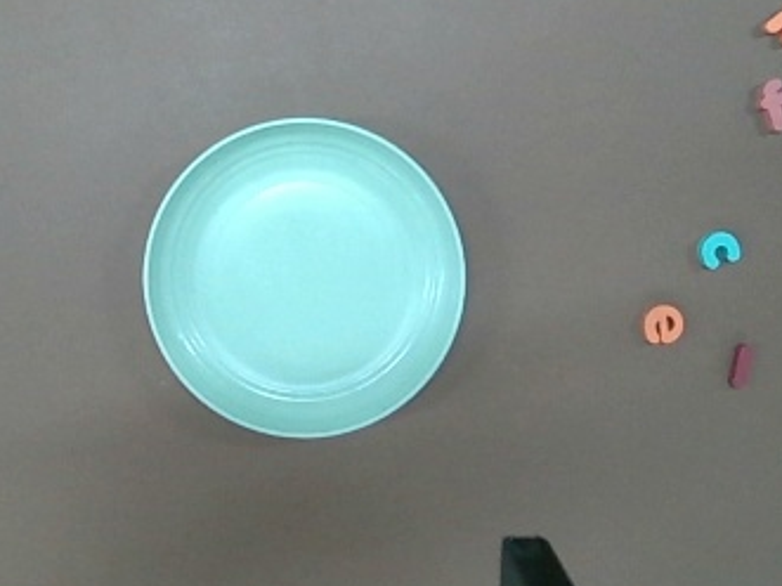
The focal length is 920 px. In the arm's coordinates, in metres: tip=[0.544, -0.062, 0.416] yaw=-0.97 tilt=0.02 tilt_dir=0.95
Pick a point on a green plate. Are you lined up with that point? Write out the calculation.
Green plate: pixel (308, 270)
Spot straight below the gripper: (279, 262)
Offset right in the image ≈ 0.018 m
Offset up in the image ≈ -0.006 m
Image right, in the arm's axes = (cos(yaw), sin(yaw)) = (cos(-0.97), sin(-0.97)) = (0.565, -0.825)
Image up, in the arm's axes = (-sin(yaw), cos(yaw)) = (0.825, 0.565)
Move = offset right * image right + offset up * image up = 0.018 * (0.565, -0.825) + (-0.006) * (0.825, 0.565) = (0.005, -0.018) m
New position = tip + move = (0.544, -0.062) + (0.005, -0.018) = (0.549, -0.080) m
Distance to move = sqrt(0.005^2 + (-0.018)^2) = 0.019 m
Lined up (within 0.02 m)? 0.019 < 0.02, so yes
